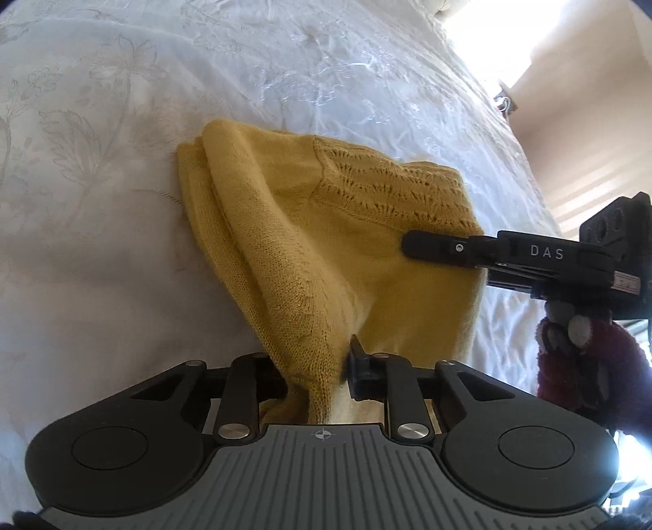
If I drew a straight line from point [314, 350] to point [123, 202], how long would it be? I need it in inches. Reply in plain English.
The 3D distance between point [314, 350] and point [123, 202] comes to 5.3 in.

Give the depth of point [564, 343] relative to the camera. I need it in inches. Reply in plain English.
Point [564, 343] sits 6.0 in from the camera.

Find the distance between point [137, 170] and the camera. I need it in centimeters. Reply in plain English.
From the viewpoint of this photo, point [137, 170] is 15.0 cm away.

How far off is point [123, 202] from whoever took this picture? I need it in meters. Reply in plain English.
Seen from the camera, point [123, 202] lies at a depth of 0.141 m.

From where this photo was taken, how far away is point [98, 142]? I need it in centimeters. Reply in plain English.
From the viewpoint of this photo, point [98, 142] is 13.5 cm away.

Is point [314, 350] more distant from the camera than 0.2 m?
No

